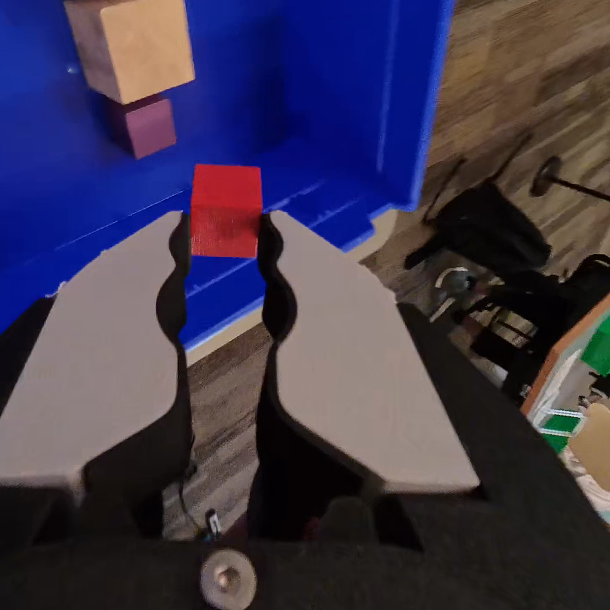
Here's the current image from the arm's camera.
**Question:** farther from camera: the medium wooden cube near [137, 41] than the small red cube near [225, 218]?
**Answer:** yes

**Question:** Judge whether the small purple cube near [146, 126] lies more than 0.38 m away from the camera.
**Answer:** no

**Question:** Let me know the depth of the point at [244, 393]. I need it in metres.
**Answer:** Close to 1.908 m.

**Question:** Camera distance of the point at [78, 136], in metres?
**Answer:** The point at [78, 136] sits about 0.219 m away.

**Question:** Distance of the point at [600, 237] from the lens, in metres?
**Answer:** I'd estimate 4.576 m.

